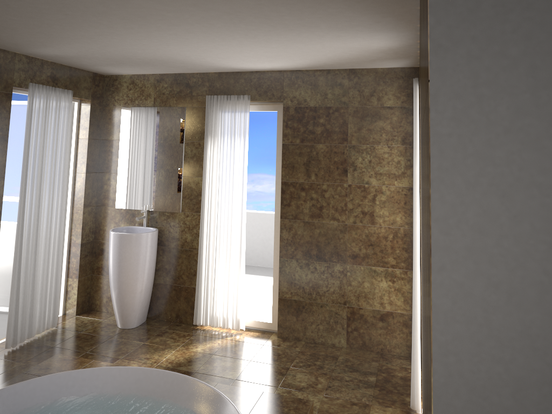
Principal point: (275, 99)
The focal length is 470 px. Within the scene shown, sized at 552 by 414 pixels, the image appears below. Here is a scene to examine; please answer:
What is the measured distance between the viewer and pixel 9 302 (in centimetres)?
391

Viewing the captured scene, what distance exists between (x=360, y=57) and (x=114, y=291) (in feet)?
10.3

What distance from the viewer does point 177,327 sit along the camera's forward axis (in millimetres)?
4479

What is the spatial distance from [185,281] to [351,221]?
5.84 ft

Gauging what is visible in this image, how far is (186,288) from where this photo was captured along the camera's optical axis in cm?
461

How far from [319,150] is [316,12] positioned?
1996 mm

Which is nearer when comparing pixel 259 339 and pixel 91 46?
pixel 91 46

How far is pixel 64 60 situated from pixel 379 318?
12.1 ft

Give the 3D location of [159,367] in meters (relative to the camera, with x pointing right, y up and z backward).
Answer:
(-0.91, -2.10, -3.64)

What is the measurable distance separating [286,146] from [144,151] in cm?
155

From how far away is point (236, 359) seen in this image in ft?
12.5

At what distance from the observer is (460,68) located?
481mm

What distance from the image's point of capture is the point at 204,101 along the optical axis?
4783 millimetres

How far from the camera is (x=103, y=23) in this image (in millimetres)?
3023

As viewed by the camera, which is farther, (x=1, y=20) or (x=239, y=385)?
(x=239, y=385)

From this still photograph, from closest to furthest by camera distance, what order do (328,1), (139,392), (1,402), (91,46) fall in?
(328,1)
(1,402)
(139,392)
(91,46)

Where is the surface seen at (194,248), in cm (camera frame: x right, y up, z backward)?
(-81, -148, -463)

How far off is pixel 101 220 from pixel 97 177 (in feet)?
1.51

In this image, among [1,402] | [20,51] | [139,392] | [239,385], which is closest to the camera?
[1,402]

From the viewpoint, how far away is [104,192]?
197 inches

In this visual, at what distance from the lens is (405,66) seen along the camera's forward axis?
4.20 meters

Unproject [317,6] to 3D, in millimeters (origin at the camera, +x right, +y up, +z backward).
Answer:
(225, 509, -2547)

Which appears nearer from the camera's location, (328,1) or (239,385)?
(328,1)
